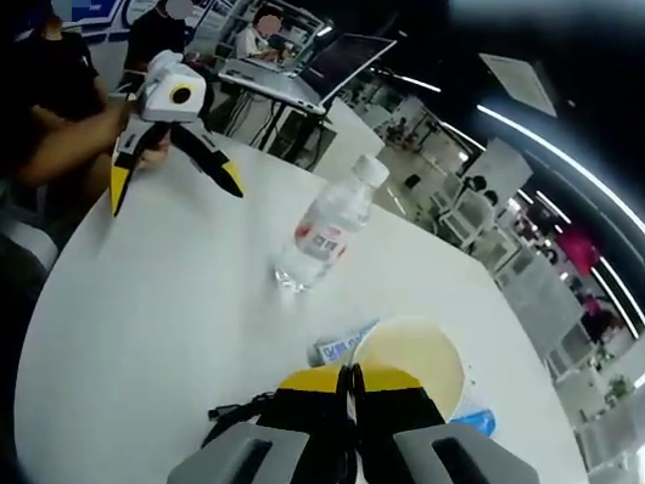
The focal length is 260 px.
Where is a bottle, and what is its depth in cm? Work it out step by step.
Pixel: (340, 210)
Edge pixels: (309, 206), (349, 236)
Apparent span = √((349 − 309)² + (236 − 206)²) = 50 px
Actual span ≈ 5.0 cm
Depth = focal length × actual span ÷ apparent span = 260 × 5.0 ÷ 50 = 26.0 cm
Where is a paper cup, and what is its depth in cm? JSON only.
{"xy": [413, 344], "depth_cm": 13.5}
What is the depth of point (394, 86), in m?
4.654
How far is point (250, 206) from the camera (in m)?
0.375
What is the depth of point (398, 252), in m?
0.575
